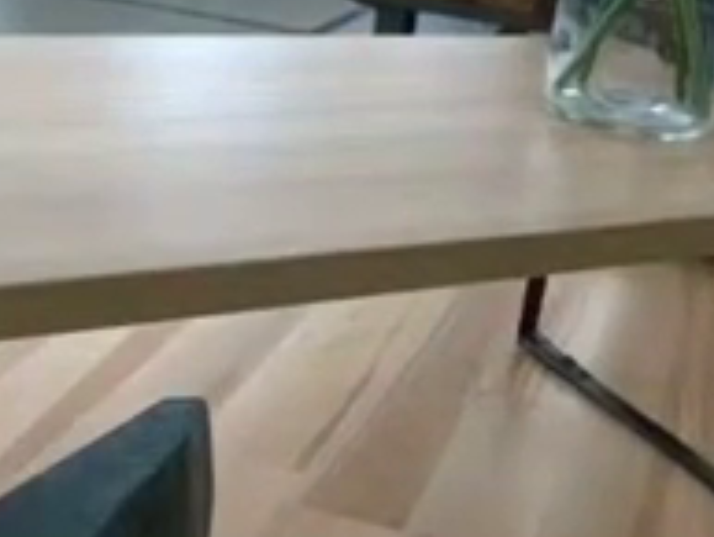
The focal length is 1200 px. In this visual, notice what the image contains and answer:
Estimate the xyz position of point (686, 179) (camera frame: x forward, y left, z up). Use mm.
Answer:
(338, -94, 25)

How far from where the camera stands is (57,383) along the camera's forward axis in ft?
1.622

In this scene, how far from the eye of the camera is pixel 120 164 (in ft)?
0.978

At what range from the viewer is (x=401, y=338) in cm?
56.3

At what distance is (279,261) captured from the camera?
0.835 feet

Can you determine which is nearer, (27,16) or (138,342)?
(138,342)

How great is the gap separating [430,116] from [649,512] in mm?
178

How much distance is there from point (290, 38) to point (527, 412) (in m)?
0.186

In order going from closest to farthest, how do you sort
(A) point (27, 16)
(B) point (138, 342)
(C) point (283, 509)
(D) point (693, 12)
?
(D) point (693, 12), (C) point (283, 509), (B) point (138, 342), (A) point (27, 16)

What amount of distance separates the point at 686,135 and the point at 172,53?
173 mm

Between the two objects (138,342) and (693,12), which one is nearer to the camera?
(693,12)

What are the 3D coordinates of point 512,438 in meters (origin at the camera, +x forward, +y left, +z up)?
(0.484, -0.063, -0.069)

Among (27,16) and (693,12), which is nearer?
(693,12)

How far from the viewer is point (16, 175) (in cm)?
28.4

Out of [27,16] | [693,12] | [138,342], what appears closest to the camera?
[693,12]

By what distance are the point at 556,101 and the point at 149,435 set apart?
0.997 ft

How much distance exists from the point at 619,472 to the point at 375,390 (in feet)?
0.358

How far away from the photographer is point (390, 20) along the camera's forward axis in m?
1.782

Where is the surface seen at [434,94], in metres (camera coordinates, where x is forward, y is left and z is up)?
(0.394, -0.026, 0.057)

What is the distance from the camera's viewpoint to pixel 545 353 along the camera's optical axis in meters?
0.554

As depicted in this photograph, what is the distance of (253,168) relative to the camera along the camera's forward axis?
306 millimetres

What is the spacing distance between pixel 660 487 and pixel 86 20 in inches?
133.50

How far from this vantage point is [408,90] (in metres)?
0.396
